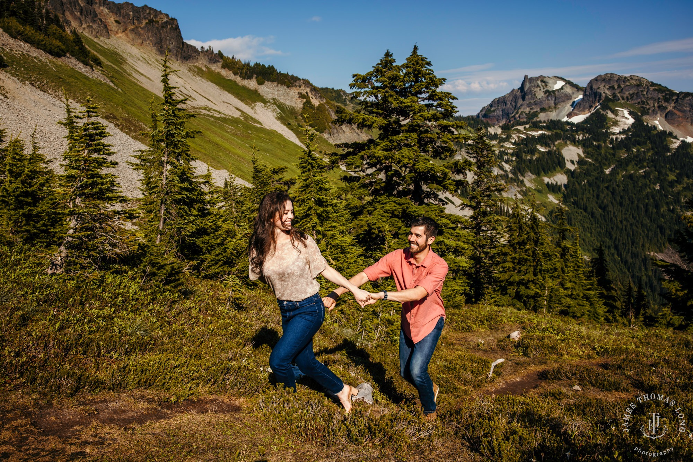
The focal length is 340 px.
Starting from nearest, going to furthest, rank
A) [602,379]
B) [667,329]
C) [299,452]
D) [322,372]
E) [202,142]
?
[299,452], [322,372], [602,379], [667,329], [202,142]

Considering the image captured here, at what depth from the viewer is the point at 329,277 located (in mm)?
4137

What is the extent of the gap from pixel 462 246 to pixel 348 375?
40.3 ft

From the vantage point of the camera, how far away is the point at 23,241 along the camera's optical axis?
403 inches

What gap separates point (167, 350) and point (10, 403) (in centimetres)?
190

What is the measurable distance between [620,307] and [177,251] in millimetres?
57767

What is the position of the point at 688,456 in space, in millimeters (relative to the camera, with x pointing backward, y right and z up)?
(-3492, 3558, -2344)

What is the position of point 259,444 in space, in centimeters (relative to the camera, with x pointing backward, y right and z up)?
(-362, -94, -230)

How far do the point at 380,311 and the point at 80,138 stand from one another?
8963 millimetres

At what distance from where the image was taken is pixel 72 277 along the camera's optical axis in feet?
23.8

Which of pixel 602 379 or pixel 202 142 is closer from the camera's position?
pixel 602 379

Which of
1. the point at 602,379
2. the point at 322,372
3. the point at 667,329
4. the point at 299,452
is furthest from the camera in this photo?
the point at 667,329

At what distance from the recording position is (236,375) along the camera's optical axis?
192 inches

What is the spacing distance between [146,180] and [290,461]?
42.5 feet

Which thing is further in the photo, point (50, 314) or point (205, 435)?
point (50, 314)

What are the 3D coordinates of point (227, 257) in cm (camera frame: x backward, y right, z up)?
(-1188, -420, -93)

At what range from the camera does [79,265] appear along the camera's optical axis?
27.0 ft

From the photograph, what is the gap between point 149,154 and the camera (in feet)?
41.8

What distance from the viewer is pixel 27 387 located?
3.65 m

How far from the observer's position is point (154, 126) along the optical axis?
44.3 feet

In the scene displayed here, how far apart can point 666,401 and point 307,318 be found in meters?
5.99

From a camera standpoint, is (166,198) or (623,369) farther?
(166,198)

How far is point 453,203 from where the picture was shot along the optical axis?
18469 millimetres
